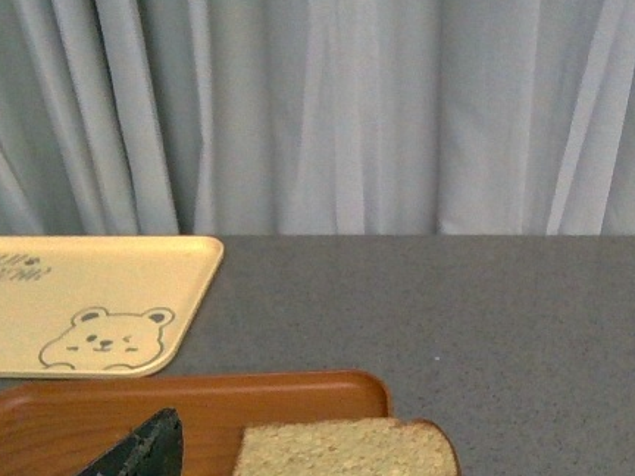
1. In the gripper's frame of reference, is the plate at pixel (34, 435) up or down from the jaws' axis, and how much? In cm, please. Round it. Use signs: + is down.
23
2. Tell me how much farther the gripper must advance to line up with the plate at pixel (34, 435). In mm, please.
239
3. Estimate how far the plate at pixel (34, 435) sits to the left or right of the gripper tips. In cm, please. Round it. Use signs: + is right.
-26
